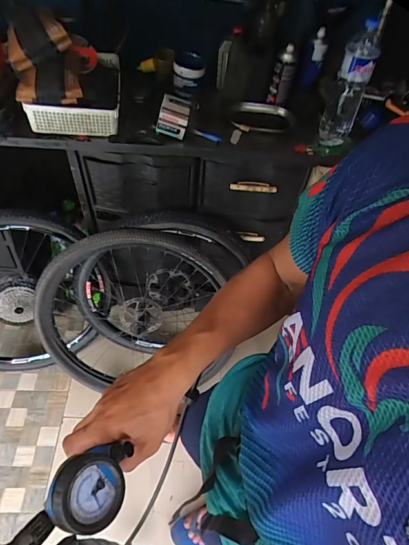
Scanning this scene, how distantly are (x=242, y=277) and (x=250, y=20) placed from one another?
2.987 ft

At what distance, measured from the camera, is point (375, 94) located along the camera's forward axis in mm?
1157

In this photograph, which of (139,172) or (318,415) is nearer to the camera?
(318,415)

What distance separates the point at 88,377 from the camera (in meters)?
1.367

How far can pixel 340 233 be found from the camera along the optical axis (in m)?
0.301

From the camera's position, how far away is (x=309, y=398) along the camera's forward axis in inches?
11.80

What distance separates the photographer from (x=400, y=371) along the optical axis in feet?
0.730

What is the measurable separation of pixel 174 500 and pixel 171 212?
94.6cm

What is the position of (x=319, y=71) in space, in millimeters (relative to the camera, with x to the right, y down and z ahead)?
(362, -632, 1152)

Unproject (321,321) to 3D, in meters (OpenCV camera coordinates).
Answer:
(0.091, 0.038, 0.283)

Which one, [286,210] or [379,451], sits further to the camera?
[286,210]

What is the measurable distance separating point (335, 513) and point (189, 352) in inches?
8.22

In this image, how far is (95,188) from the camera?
1138 millimetres

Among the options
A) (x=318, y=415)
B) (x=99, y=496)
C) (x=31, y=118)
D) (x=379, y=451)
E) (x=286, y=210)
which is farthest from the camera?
(x=286, y=210)

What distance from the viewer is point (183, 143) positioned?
1.014 meters

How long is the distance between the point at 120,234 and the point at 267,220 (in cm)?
47.3

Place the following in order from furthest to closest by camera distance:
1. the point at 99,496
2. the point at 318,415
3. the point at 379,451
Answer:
the point at 99,496
the point at 318,415
the point at 379,451

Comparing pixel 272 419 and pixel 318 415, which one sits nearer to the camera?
pixel 318 415

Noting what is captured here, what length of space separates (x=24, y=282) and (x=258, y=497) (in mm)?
1123

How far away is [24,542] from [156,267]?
1157mm

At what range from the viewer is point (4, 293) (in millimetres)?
1237

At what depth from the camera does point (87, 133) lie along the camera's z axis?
102.6 cm

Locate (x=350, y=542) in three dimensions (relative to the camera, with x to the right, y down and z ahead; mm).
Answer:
(106, 196, 265)
